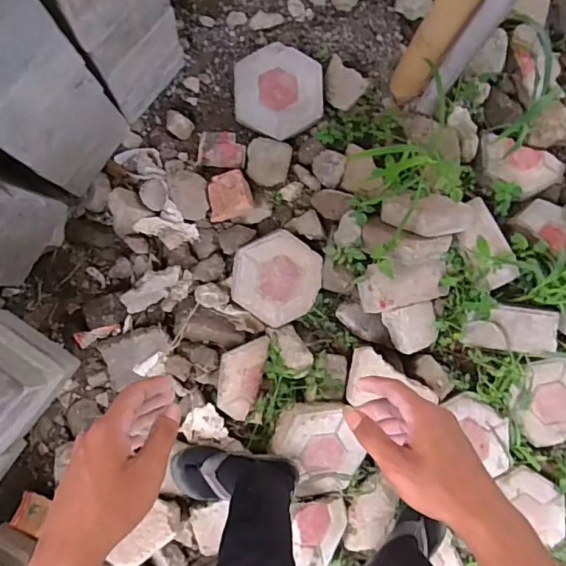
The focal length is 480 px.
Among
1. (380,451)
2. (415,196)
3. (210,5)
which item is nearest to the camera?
(380,451)

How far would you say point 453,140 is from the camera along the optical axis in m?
1.122

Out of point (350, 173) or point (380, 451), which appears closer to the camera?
point (380, 451)

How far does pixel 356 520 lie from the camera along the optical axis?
1096mm

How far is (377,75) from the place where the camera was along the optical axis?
1.162 meters

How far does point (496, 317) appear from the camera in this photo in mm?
1118

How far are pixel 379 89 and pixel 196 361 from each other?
0.781 meters

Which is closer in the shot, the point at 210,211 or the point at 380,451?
the point at 380,451

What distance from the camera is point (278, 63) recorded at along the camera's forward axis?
1.090 meters

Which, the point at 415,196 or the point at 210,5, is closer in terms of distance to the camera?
the point at 415,196

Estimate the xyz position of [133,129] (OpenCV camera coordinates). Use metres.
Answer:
(-0.350, -0.358, 1.135)

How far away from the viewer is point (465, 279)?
43.99 inches

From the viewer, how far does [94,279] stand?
44.01 inches

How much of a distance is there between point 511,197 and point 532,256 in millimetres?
149

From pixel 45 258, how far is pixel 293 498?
769 mm

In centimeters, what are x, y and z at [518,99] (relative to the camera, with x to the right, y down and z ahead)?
(57.2, -44.5, 117.5)

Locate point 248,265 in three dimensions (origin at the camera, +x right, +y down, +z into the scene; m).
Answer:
(-0.077, -0.040, 1.083)

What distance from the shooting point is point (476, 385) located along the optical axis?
113.3 centimetres

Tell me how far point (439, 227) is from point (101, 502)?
0.906 metres

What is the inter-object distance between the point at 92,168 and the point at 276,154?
1.361 feet

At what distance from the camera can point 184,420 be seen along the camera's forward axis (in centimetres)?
108.5

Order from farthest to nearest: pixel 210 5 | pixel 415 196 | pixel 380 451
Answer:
pixel 210 5 > pixel 415 196 > pixel 380 451

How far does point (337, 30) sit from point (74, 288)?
2.823ft
